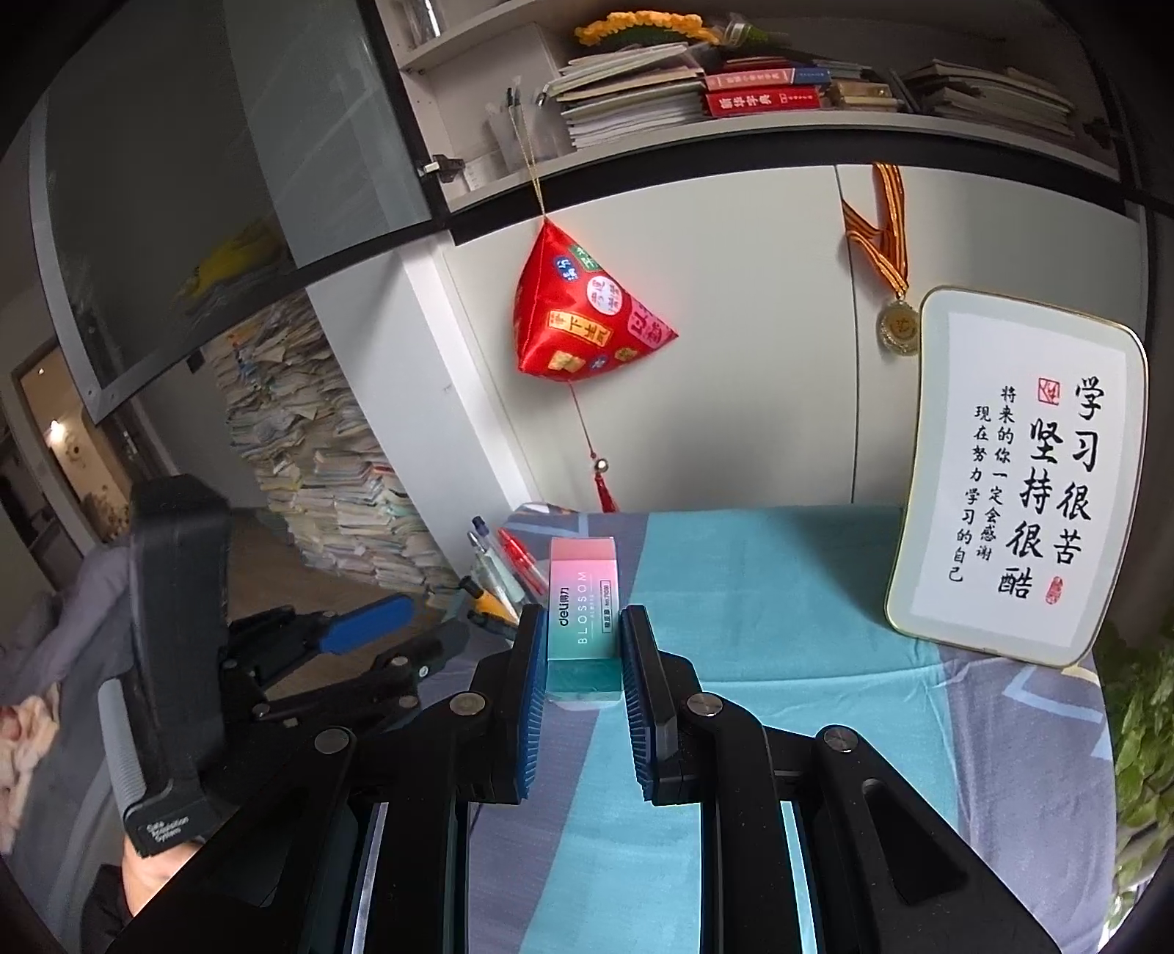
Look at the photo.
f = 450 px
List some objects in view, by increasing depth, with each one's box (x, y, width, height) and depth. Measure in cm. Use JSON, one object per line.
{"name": "pen", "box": [460, 576, 53, 48], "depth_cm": 24.9}
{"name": "pen", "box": [470, 551, 49, 73], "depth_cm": 25.4}
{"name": "pen", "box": [497, 528, 52, 73], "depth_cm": 29.2}
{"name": "gold medal", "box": [878, 299, 42, 57], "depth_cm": 40.0}
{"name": "red triangular sachet", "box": [514, 219, 164, 163], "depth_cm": 43.3}
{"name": "clear plastic pen holder", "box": [489, 101, 82, 71], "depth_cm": 45.0}
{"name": "paper stack", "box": [204, 292, 254, 316], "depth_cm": 96.5}

